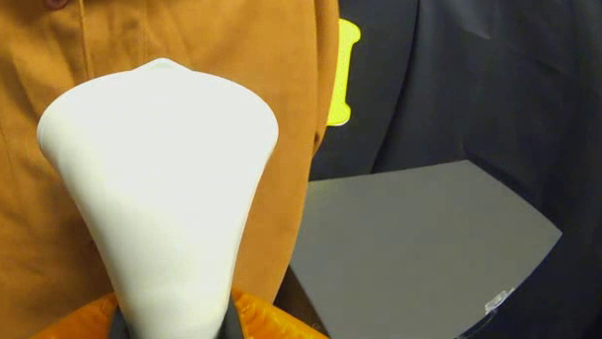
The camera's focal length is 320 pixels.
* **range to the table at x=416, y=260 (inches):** 13.0
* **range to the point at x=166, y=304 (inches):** 3.9
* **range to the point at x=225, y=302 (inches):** 4.6
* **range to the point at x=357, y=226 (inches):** 14.4
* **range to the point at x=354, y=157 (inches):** 41.8
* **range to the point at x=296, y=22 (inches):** 7.9
